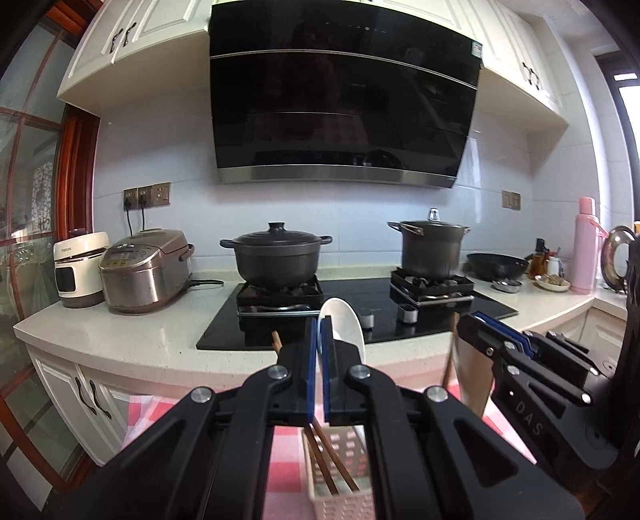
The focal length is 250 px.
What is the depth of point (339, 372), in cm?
8.5
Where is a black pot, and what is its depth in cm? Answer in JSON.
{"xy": [274, 259], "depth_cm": 56.4}
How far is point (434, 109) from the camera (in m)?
0.662
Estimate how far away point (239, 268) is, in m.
0.614
